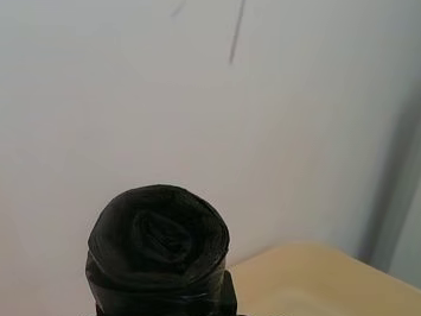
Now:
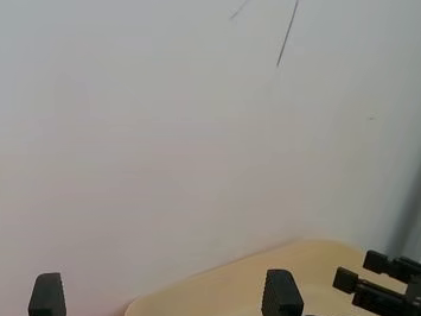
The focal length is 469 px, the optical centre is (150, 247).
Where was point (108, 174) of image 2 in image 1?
[50, 203]
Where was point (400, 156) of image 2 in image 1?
[367, 146]
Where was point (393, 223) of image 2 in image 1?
[366, 216]
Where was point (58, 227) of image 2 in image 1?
out of view
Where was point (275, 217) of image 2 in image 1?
[245, 226]
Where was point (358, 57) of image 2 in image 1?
[316, 47]
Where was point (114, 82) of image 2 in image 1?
[44, 99]
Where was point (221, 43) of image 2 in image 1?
[164, 44]
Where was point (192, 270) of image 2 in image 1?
hidden
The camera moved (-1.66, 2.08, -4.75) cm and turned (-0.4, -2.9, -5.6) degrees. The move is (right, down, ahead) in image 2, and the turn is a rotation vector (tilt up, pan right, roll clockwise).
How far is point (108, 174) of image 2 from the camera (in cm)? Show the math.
In image 1: (50, 203)
Lens distortion: small
Without the rotation = (50, 203) rotated by (0.4, 2.9, 5.6) degrees = (79, 192)
Disparity in x = 79 - 108 = -29 px
Pixels from centre = 79 - 150 = -71 px
Depth = (focal length · move right - pixels from centre · move ahead) / disparity = (469 · (-1.66) - (-71) · (-4.75)) / (-29) = (-778.54 - 337.25) / (-29) = -1115.79 / (-29) = 38.5 cm
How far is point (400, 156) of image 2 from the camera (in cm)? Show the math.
In image 1: (367, 146)
Lens distortion: small
Without the rotation = (367, 146) rotated by (0.4, 2.9, 5.6) degrees = (406, 163)
Disparity in y = 163 - 156 = 7 px, too small to triangulate
Depth by eye ≈ 70.0 cm
